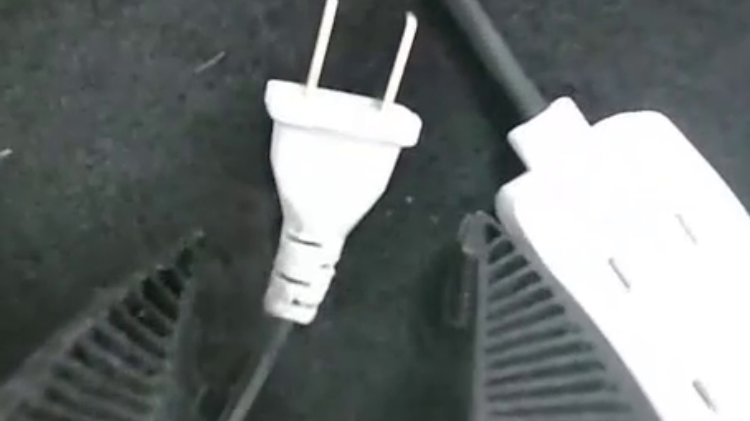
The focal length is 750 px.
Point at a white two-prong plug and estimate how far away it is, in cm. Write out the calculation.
Pixel: (336, 151)
Opposite edges: (270, 159), (397, 159)
Apparent size = 397 - 270 = 127 px
Actual size ~ 2.0 cm
Depth = focal length * actual size / apparent size = 750 * 2.0 / 127 = 11.8 cm
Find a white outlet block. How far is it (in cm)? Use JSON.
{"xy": [674, 241], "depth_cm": 11.0}
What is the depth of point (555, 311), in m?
0.11
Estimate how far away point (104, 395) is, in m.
0.09
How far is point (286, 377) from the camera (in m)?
0.13
